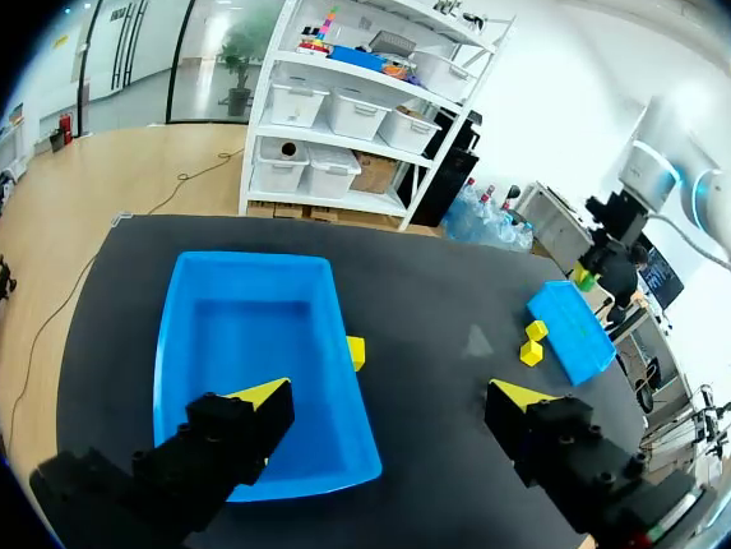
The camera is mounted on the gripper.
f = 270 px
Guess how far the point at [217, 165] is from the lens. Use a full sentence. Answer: In camera coordinates, the point at [217, 165] has a depth of 1711 mm.
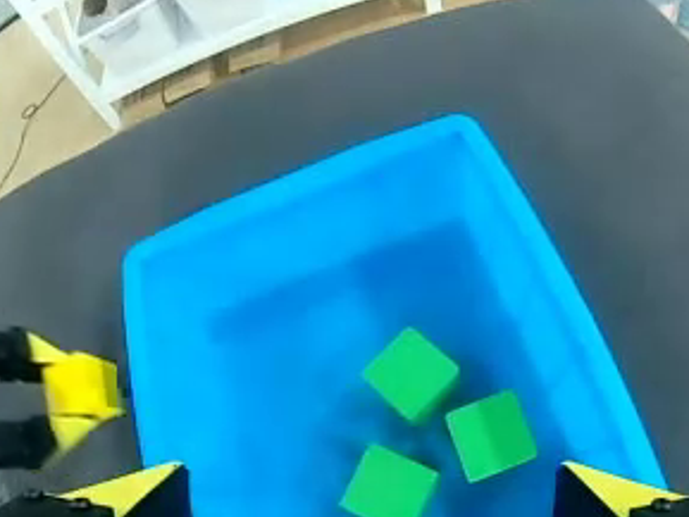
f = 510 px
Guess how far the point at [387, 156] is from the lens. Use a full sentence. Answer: In camera coordinates, the point at [387, 156] has a depth of 209 mm.
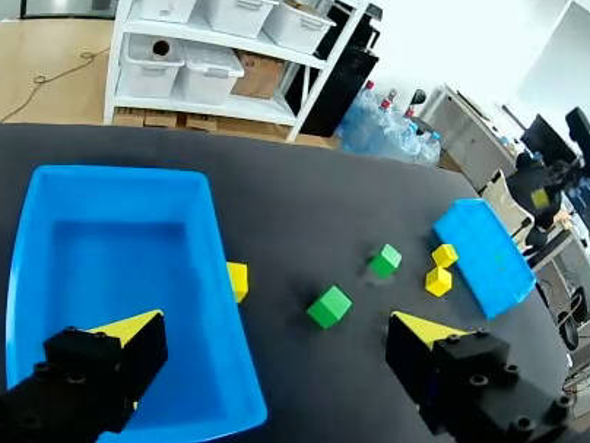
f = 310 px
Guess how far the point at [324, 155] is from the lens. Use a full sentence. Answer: In camera coordinates, the point at [324, 155] has a depth of 549 mm.
